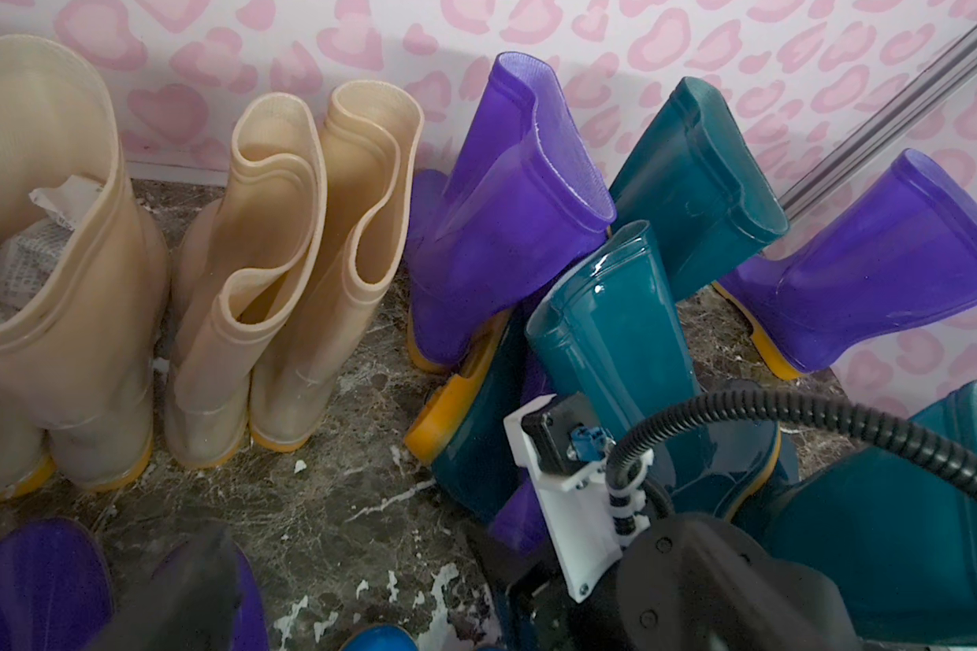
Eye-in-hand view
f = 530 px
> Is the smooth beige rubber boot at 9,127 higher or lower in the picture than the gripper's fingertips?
Higher
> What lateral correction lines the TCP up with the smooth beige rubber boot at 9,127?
0.227 m left
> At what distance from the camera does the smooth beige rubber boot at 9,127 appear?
Around 0.271 m
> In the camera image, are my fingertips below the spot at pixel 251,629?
No
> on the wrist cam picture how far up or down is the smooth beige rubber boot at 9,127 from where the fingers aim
0.018 m up
